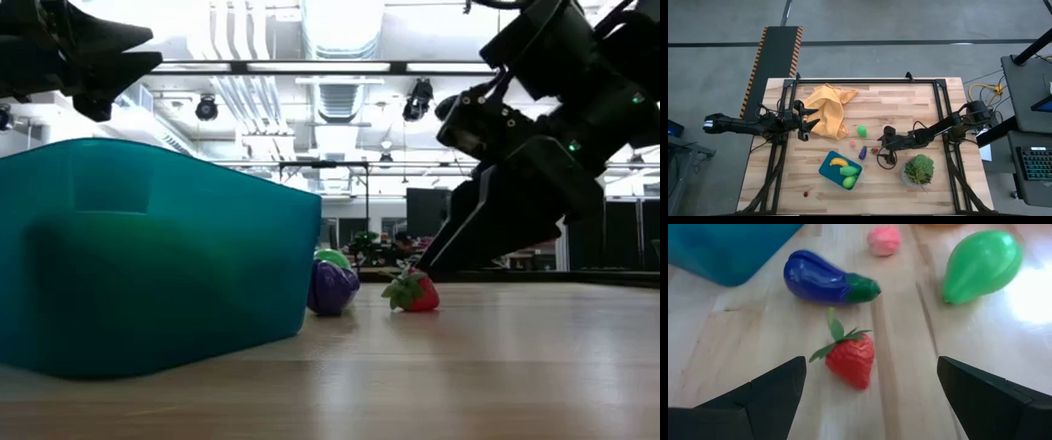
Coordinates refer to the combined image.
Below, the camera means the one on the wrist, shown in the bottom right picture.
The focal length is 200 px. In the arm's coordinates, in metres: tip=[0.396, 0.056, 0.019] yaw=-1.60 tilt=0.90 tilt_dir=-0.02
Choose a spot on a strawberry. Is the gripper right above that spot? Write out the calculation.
Strawberry: at (850, 359)
Spot straight below the gripper: (874, 379)
Gap right in the image ≈ -0.015 m
Gap up in the image ≈ 0.005 m
Image right, in the arm's axes = (cos(yaw), sin(yaw)) = (cos(-1.60), sin(-1.60)) = (-0.029, -1.000)
Image up, in the arm's axes = (-sin(yaw), cos(yaw)) = (1.000, -0.029)
Move = gap right · image right + gap up · image up = -0.015 · (-0.029, -1.000) + 0.005 · (1.000, -0.029) = (0.005, 0.015) m
New position = tip + move = (0.396, 0.056) + (0.005, 0.015) = (0.401, 0.071) m
Length of the move = √(0.005² + 0.015²) = 0.016 m
Lined up (within 0.02 m)? 0.016 < 0.02, so yes
